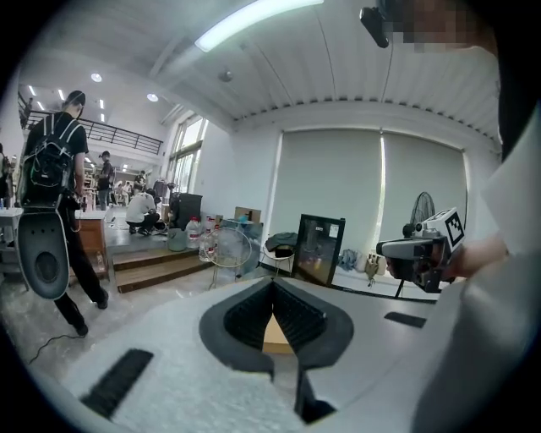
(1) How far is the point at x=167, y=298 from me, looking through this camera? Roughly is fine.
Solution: 39 in
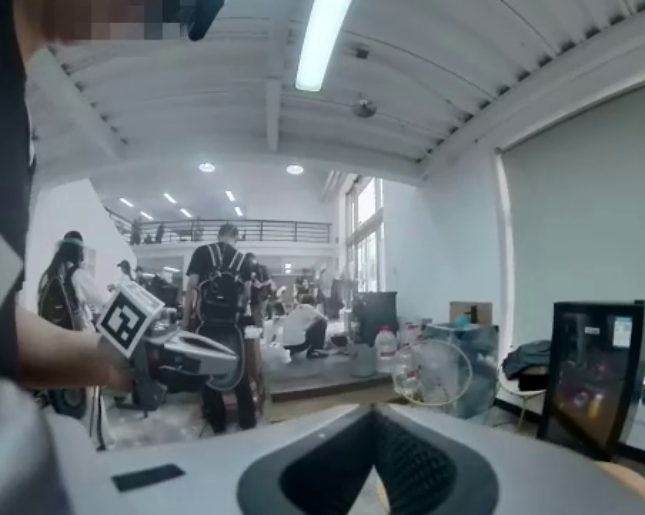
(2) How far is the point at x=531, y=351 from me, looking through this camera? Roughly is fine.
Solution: 37 in
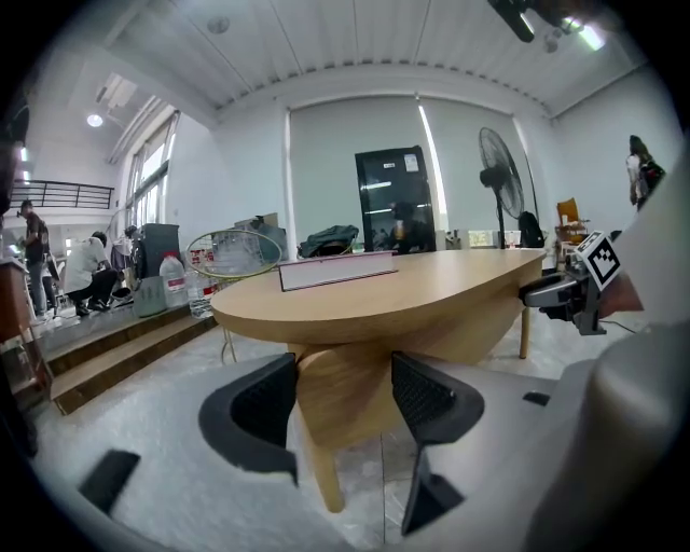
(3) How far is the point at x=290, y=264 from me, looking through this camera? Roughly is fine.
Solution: 7 in
